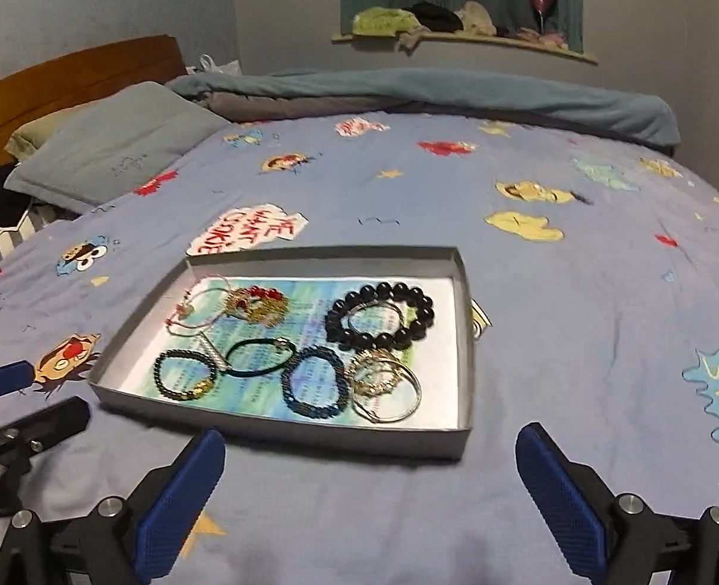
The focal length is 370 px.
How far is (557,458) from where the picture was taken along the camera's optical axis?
0.080 meters

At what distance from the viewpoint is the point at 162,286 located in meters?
0.344

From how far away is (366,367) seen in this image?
26.1 cm

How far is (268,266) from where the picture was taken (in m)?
0.368

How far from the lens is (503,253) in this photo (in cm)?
37.1

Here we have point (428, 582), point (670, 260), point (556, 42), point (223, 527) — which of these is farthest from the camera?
point (556, 42)

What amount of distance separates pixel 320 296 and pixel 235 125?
3.474 feet

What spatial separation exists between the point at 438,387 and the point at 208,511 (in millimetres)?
173

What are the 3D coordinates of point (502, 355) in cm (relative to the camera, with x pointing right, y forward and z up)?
(10.7, 25.6, -4.6)

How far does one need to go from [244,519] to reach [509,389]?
19.1cm

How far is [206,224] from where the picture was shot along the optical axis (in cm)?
50.9

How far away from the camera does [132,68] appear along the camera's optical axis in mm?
1137

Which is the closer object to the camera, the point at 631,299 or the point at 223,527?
the point at 223,527

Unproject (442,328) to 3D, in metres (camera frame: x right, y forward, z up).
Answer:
(0.066, 0.285, -0.028)

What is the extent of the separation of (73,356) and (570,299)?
0.507m

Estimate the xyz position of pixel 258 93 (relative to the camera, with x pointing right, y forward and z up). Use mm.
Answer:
(-356, 1122, 711)

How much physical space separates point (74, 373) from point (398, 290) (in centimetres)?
33.1

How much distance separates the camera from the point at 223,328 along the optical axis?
1.042 feet

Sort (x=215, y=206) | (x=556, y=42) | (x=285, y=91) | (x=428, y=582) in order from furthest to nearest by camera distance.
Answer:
(x=556, y=42), (x=285, y=91), (x=215, y=206), (x=428, y=582)

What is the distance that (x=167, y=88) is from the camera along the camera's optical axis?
105.5 centimetres

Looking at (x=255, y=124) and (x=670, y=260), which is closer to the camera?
(x=670, y=260)

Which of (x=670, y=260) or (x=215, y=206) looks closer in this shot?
(x=670, y=260)

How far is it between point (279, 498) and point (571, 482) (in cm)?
16.9
